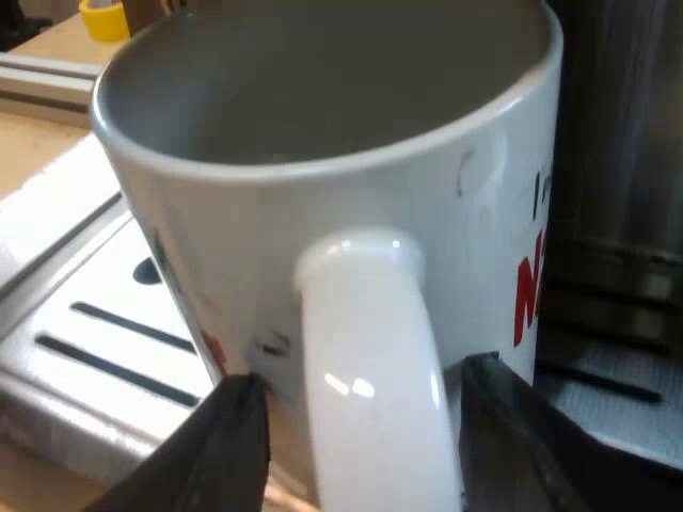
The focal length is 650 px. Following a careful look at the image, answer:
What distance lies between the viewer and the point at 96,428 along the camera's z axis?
0.18m

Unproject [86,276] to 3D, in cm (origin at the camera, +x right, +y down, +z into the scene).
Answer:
(-9.3, 0.3, 23.2)

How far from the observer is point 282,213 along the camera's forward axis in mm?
92

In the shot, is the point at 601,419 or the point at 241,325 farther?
the point at 601,419

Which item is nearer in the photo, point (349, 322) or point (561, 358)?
point (349, 322)

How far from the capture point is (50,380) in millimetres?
197

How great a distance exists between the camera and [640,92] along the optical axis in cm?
16.6

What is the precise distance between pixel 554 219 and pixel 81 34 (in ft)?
1.65

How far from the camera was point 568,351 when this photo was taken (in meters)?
0.18

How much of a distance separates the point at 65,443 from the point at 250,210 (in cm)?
12.6

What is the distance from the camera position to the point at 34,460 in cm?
18.8

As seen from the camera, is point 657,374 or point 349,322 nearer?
point 349,322

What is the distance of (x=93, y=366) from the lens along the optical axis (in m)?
0.20

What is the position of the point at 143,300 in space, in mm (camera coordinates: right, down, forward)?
(-69, 11, 218)

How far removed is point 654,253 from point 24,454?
0.20 m

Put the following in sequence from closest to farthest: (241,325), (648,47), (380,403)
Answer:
(380,403)
(241,325)
(648,47)

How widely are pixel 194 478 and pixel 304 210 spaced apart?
0.04 meters

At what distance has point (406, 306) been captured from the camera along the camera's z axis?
3.72 inches

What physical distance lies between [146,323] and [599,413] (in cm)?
13.6

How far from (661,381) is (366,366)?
4.48 inches

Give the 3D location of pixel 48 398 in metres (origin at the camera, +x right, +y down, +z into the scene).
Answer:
(-0.088, 0.038, 0.192)

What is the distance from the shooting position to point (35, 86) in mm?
451

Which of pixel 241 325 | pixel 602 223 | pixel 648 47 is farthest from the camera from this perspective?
pixel 602 223
